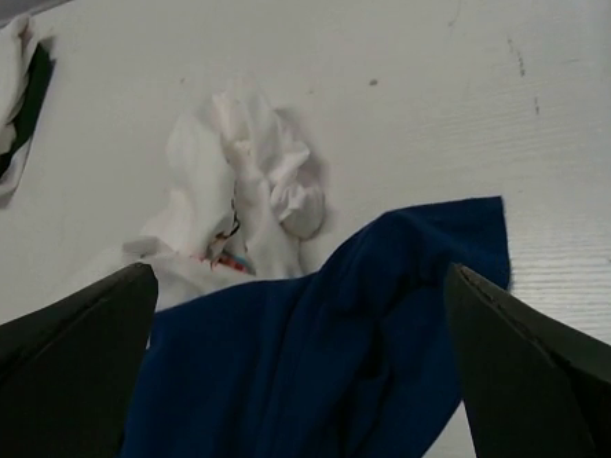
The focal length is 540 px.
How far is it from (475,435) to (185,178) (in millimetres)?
307

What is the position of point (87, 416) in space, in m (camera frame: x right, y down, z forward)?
(-0.044, 0.038, 0.110)

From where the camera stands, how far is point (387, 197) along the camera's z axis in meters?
0.387

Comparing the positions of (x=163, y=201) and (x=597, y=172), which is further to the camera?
(x=163, y=201)

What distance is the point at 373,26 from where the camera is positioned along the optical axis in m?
0.439

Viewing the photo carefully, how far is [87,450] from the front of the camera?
4.31 inches

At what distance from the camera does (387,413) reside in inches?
13.42

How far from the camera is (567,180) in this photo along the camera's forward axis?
1.085 feet

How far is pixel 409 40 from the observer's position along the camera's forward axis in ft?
1.373

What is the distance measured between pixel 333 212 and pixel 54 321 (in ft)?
1.026

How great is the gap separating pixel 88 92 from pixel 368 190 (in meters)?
0.374

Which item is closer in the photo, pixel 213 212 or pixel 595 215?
pixel 595 215

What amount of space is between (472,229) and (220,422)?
0.197 metres

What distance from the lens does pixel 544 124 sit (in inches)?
13.70

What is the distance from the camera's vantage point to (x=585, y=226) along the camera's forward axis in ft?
1.042

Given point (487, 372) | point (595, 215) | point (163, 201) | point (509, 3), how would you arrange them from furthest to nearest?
point (163, 201) → point (509, 3) → point (595, 215) → point (487, 372)

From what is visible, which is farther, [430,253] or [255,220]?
[255,220]

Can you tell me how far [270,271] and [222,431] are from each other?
11.5cm

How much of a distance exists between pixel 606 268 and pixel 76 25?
63.5 centimetres

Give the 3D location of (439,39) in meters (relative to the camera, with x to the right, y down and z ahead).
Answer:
(0.103, -0.146, 0.406)

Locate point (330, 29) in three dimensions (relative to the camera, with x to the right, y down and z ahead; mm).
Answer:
(22, -172, 460)

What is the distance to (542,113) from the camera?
350 millimetres

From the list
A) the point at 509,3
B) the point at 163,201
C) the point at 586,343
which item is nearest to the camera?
the point at 586,343
